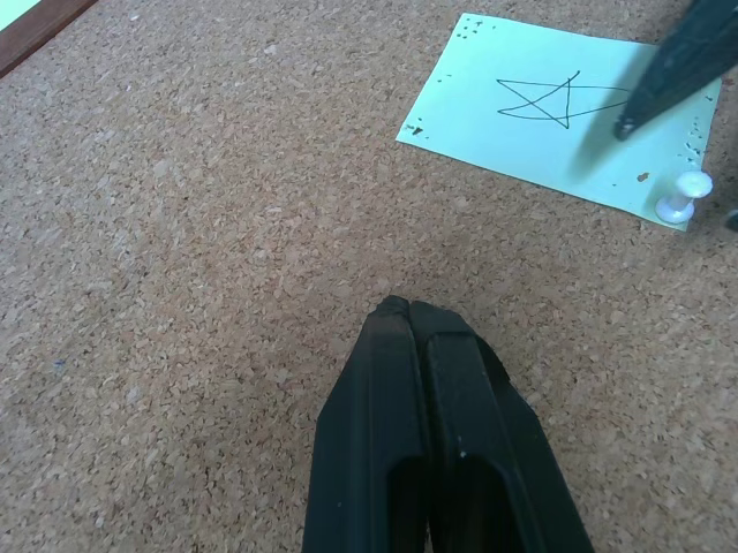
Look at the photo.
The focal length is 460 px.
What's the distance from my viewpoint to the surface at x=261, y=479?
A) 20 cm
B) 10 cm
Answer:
B
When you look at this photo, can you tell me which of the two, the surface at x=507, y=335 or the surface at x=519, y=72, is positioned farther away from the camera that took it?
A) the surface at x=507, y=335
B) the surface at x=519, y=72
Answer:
B
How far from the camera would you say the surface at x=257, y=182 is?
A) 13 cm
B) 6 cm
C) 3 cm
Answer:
A
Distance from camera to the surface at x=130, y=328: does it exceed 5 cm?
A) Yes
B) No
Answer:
A
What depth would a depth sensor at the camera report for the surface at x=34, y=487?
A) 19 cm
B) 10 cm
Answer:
B
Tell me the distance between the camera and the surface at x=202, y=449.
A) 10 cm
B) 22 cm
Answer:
A
